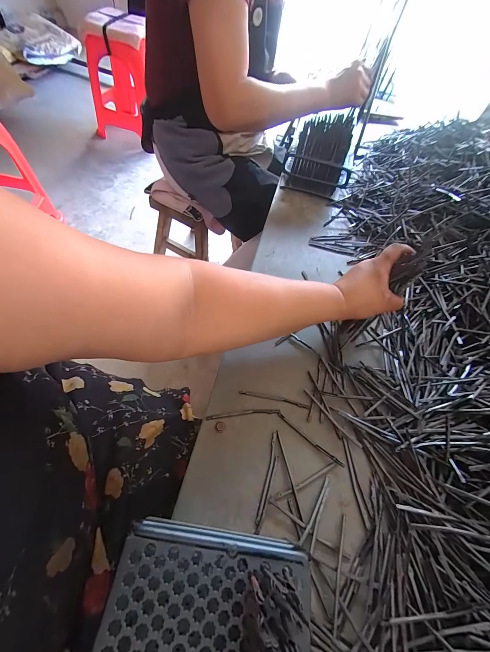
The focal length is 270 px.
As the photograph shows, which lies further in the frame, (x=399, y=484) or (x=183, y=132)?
(x=183, y=132)

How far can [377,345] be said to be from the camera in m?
0.446

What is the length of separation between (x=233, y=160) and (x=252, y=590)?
2.733 feet

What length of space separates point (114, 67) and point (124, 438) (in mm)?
1840

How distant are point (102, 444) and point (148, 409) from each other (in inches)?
2.89

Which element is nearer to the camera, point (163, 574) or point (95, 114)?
point (163, 574)

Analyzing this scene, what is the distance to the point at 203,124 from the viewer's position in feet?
2.146

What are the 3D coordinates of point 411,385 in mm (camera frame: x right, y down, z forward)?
(249, 88, 402)

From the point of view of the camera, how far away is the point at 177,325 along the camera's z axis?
0.247 m

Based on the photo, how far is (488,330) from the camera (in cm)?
43.8

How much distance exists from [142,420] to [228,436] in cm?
11.8

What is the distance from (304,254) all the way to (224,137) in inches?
16.33

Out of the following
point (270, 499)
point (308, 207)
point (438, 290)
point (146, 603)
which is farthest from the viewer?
point (308, 207)

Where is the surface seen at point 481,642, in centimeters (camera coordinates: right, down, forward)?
(20.4, 27.3, 23.2)

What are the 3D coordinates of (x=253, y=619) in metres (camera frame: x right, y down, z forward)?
(0.006, 0.209, 0.191)

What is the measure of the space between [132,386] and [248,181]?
60.6 centimetres

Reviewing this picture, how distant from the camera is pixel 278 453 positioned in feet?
1.091

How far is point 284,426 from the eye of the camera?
13.85 inches

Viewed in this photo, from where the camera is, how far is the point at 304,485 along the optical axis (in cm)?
31.6

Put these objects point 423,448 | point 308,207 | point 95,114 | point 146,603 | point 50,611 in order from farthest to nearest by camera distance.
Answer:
1. point 95,114
2. point 308,207
3. point 423,448
4. point 50,611
5. point 146,603

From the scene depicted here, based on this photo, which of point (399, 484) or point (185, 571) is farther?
point (399, 484)

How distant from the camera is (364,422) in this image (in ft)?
1.194

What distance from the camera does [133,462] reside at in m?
0.315
